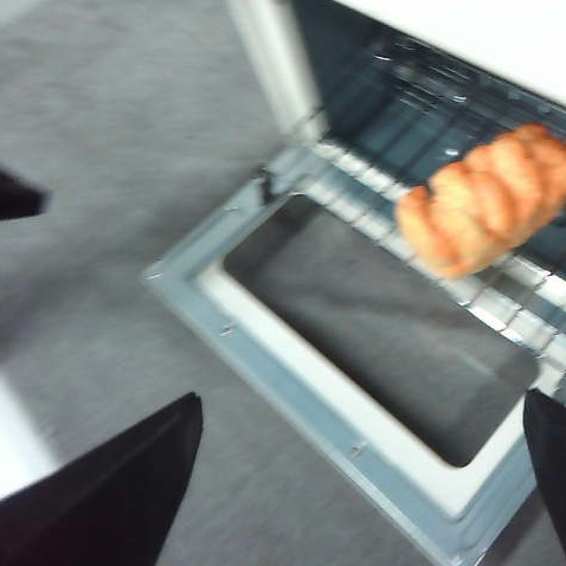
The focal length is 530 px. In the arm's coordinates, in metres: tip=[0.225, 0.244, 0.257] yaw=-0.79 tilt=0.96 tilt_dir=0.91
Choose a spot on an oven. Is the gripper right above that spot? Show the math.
Oven: pixel (402, 367)
Where the gripper would land: (431, 539)
Gap right in the picture ≈ -0.014 m
Gap up in the picture ≈ 0.111 m
Picture right, in the arm's axes = (cos(yaw), sin(yaw)) = (cos(-0.79), sin(-0.79)) = (0.704, -0.710)
Picture up, in the arm's axes = (-sin(yaw), cos(yaw)) = (0.710, 0.704)
Move = gap right × picture right + gap up × picture up = -0.014 × (0.704, -0.710) + 0.111 × (0.710, 0.704) = (0.069, 0.088) m
New position = tip + move = (0.225, 0.244) + (0.069, 0.088) = (0.294, 0.332) m
Distance to move = √(0.069² + 0.088²) = 0.112 m
Lined up (within 0.02 m)? 0.112 ≥ 0.02, so no
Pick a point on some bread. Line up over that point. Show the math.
Bread: pixel (493, 198)
Where the gripper would land: (431, 539)
Gap right in the picture ≈ 0.050 m
Gap up in the picture ≈ 0.150 m
Picture right, in the arm's axes = (cos(yaw), sin(yaw)) = (cos(-0.79), sin(-0.79)) = (0.704, -0.710)
Picture up, in the arm's axes = (-sin(yaw), cos(yaw)) = (0.710, 0.704)
Move = gap right × picture right + gap up × picture up = 0.050 × (0.704, -0.710) + 0.150 × (0.710, 0.704) = (0.142, 0.070) m
New position = tip + move = (0.225, 0.244) + (0.142, 0.070) = (0.367, 0.314) m
Distance to move = √(0.142² + 0.070²) = 0.158 m
Lined up already (within 0.02 m)? 0.158 ≥ 0.02, so no
